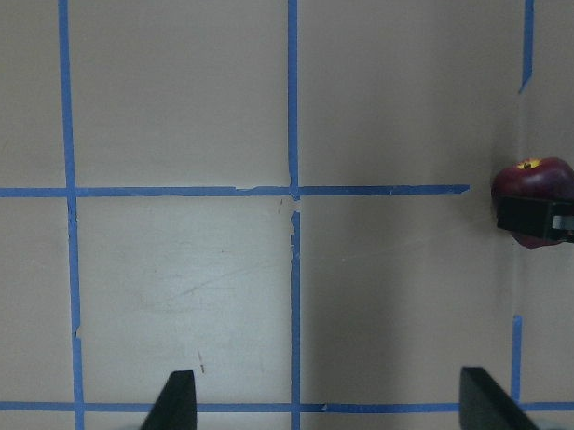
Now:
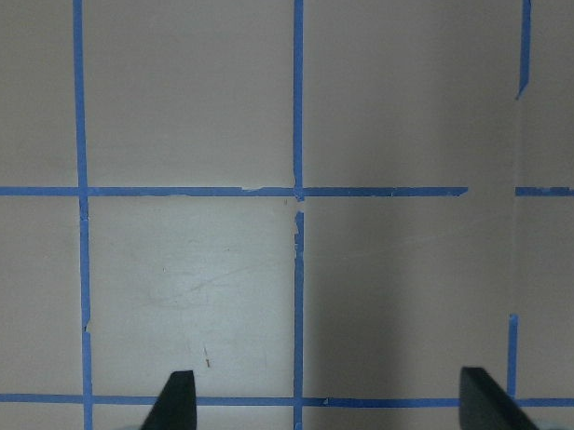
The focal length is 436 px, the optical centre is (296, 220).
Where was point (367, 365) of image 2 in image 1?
[367, 369]
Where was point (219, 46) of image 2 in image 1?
[210, 40]
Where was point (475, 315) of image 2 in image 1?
[478, 317]
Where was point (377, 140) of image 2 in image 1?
[375, 136]
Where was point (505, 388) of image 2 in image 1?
[508, 391]
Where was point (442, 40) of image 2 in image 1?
[441, 32]
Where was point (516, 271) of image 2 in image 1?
[520, 271]
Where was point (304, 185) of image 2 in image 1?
[300, 184]
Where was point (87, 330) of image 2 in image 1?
[77, 336]
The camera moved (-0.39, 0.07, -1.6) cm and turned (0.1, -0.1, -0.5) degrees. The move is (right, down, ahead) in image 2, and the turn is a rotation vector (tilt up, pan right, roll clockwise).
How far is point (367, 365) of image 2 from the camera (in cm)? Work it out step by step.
Match in image 1: (367, 369)
Lens distortion: small
With the camera's turn undone = (367, 369) rotated by (-0.1, 0.1, 0.5) degrees = (367, 371)
Shift in y = 371 − 365 = 6 px, too small to triangulate
Depth by eye ≈ 49.8 cm
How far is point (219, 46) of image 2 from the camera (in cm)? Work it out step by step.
Match in image 1: (210, 40)
Lens distortion: small
With the camera's turn undone = (210, 40) rotated by (-0.1, 0.1, 0.5) degrees = (212, 40)
Shift in x = 212 − 219 = -7 px, too small to triangulate
Depth by eye ≈ 45.7 cm
